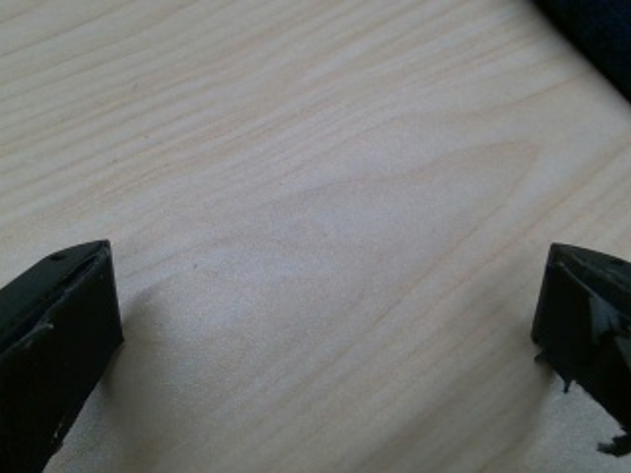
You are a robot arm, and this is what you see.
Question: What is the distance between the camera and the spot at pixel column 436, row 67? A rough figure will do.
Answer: About 0.15 m.

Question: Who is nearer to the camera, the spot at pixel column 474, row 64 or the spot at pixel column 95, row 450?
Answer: The spot at pixel column 95, row 450.

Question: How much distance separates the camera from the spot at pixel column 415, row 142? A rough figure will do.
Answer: About 0.13 m.

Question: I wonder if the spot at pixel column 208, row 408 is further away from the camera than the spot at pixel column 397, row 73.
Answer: No.

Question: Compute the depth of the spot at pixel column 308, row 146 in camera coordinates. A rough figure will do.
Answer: About 0.13 m.

